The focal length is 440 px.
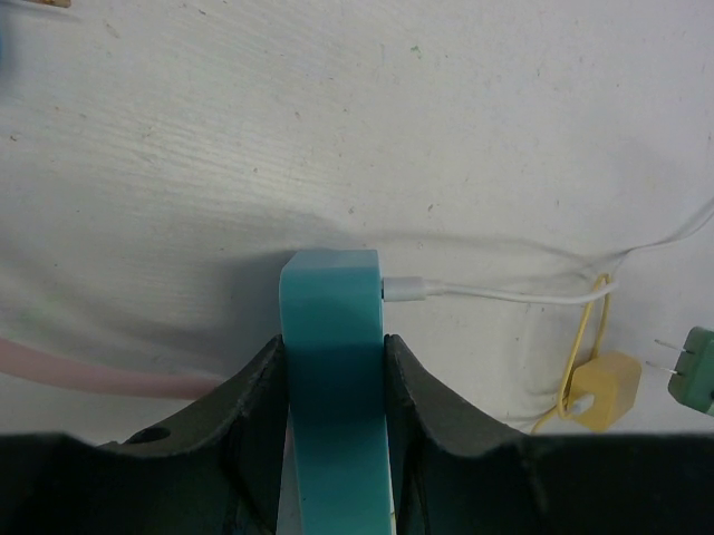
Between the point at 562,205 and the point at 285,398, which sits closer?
the point at 285,398

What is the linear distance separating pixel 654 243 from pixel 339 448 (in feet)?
1.032

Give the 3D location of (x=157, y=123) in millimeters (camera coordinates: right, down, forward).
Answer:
(-67, -48, 140)

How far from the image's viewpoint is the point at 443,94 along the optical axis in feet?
0.661

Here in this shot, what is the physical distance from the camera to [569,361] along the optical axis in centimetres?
29.1

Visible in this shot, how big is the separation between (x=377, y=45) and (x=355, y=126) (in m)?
0.035

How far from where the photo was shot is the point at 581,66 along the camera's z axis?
0.254 meters

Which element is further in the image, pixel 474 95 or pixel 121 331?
pixel 474 95

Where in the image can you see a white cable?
(492,293)

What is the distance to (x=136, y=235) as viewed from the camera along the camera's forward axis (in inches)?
5.58

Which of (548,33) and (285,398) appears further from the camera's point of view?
(548,33)

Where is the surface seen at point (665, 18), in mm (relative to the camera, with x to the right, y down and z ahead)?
(206, -173, 295)

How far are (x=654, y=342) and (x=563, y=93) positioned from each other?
23.8cm

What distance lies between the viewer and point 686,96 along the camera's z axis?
32.8 cm

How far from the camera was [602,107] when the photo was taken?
0.891 feet

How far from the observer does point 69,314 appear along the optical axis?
0.135 metres

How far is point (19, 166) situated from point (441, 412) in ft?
0.436

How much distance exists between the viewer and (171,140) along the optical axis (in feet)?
0.470
